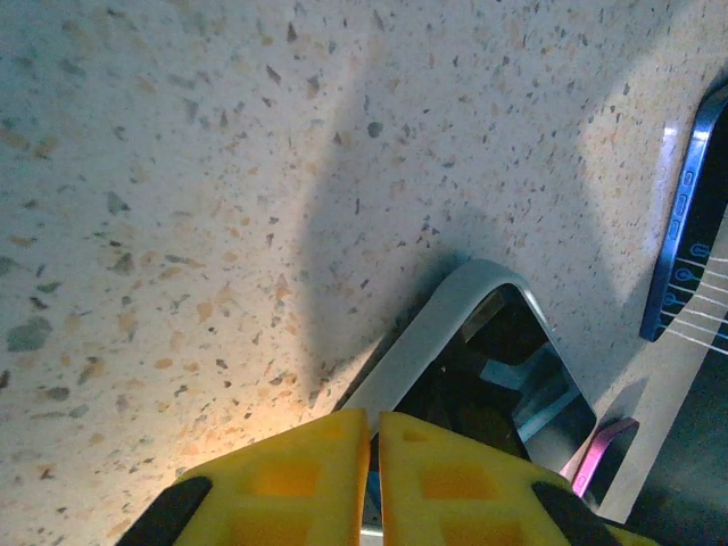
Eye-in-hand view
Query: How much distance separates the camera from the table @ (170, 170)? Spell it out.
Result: six centimetres
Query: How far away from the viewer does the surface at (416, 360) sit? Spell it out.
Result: ten centimetres
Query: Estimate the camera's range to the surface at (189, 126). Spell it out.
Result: six centimetres
